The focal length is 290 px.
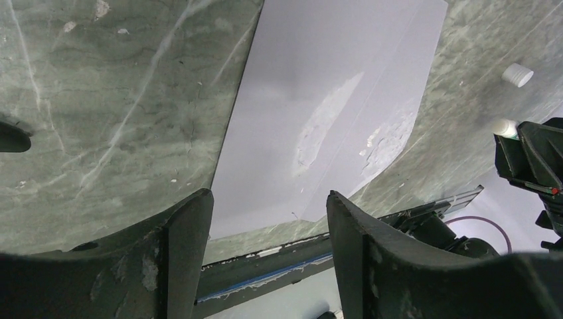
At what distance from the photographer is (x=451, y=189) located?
0.572 metres

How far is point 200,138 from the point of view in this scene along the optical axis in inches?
6.65

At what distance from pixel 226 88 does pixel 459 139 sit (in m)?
0.368

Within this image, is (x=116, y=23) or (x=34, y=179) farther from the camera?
(x=34, y=179)

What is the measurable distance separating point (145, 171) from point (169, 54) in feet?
0.234

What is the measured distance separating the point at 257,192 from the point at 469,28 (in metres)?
0.218

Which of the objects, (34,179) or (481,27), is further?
(481,27)

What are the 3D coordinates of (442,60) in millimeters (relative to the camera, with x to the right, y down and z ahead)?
(138, -86, 243)

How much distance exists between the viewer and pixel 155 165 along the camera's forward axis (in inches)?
6.52

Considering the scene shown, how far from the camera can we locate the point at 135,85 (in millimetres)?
129

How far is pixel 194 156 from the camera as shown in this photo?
176 millimetres

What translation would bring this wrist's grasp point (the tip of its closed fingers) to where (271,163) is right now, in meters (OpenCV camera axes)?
(-0.001, -0.016, 0.067)

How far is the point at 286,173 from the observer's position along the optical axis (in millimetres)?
235

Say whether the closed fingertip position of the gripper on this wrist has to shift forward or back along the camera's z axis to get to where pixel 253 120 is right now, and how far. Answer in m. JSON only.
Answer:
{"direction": "forward", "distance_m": 0.031}

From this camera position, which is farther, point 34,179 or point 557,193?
point 557,193

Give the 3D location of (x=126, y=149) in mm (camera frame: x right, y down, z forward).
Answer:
(-81, -6, 149)

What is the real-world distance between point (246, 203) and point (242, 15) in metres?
0.146

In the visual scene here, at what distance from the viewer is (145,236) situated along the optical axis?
0.085 m

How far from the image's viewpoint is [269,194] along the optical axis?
0.245 meters

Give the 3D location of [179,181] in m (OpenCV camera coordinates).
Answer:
(-0.065, 0.013, 0.184)

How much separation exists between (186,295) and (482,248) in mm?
557

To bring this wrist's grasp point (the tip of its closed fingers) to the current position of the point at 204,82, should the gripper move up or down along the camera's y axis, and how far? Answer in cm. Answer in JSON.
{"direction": "up", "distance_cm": 5.7}

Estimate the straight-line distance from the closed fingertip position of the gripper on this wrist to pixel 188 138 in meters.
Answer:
0.058

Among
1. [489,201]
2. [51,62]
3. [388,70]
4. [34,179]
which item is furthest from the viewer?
[489,201]

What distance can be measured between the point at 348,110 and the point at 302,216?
132mm

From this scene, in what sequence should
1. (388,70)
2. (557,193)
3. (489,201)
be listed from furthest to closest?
(489,201), (557,193), (388,70)

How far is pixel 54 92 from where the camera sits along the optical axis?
4.53 inches
